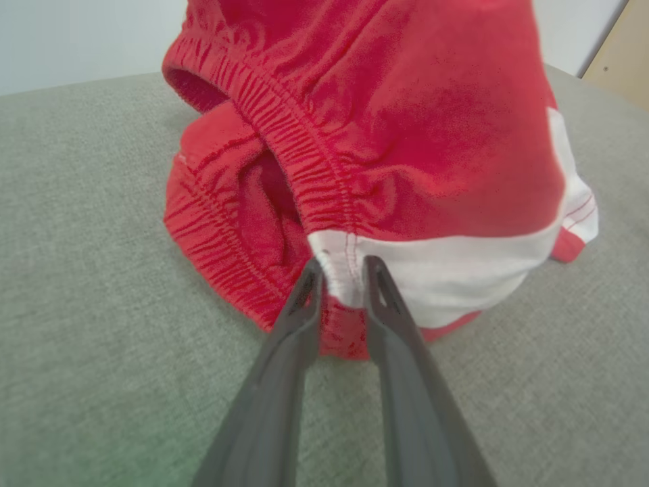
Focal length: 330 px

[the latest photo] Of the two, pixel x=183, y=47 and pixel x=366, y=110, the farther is pixel x=183, y=47.
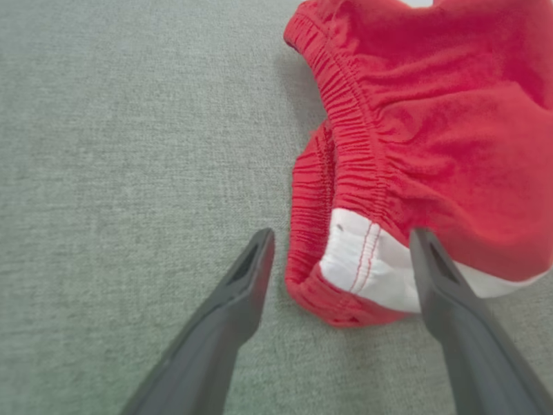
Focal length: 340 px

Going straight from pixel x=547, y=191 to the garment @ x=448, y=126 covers 43mm.
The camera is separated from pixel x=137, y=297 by 114mm.
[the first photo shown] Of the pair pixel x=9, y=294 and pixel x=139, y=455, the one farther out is pixel x=9, y=294.
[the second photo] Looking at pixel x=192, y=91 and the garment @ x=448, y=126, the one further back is pixel x=192, y=91.
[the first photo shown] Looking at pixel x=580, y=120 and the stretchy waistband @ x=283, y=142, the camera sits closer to the stretchy waistband @ x=283, y=142.
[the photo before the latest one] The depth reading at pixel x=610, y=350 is 131mm.
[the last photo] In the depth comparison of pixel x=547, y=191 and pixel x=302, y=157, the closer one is pixel x=547, y=191.
